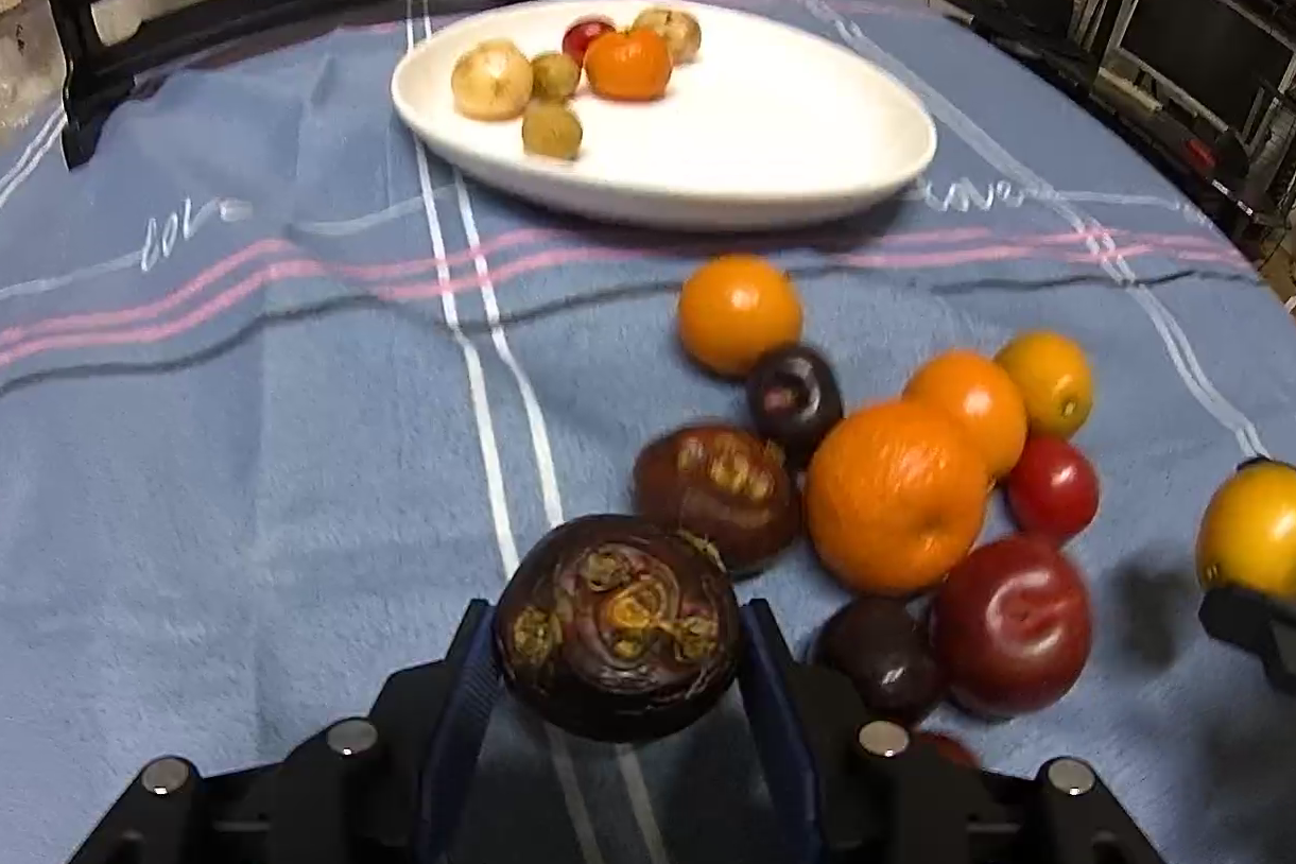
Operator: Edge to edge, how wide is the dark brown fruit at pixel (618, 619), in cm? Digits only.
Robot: 4.2
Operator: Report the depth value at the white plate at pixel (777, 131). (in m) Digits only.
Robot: 0.289
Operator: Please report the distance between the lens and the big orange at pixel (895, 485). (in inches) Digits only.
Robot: 5.1
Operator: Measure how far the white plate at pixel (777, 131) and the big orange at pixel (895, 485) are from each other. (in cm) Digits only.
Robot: 23.0
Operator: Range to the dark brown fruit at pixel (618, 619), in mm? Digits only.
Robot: 107
